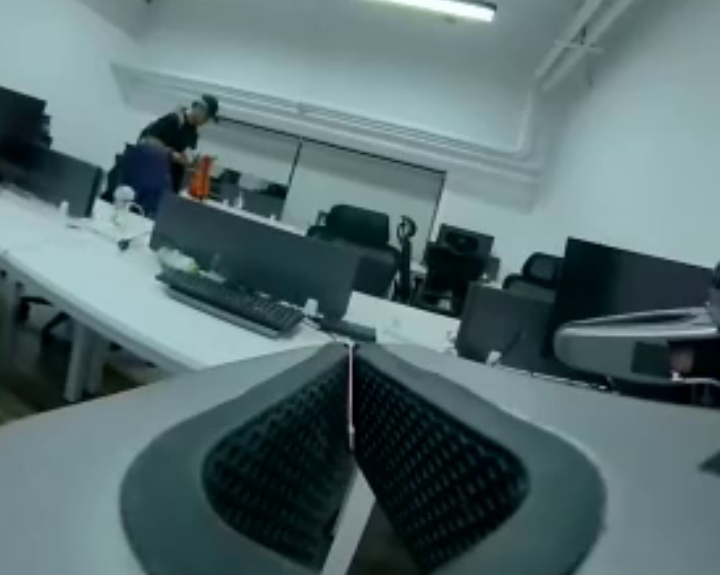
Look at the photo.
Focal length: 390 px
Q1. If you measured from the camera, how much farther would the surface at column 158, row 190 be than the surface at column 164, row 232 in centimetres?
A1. ~77 centimetres

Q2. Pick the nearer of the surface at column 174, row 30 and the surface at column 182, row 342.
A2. the surface at column 182, row 342

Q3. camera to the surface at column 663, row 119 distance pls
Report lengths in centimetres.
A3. ~182 centimetres

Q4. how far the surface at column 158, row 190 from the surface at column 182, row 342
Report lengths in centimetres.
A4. ~168 centimetres

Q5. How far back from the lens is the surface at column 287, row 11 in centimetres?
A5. ~384 centimetres

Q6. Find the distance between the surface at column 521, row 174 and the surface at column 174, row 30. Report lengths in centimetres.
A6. ~472 centimetres

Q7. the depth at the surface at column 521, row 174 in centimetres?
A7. ~401 centimetres

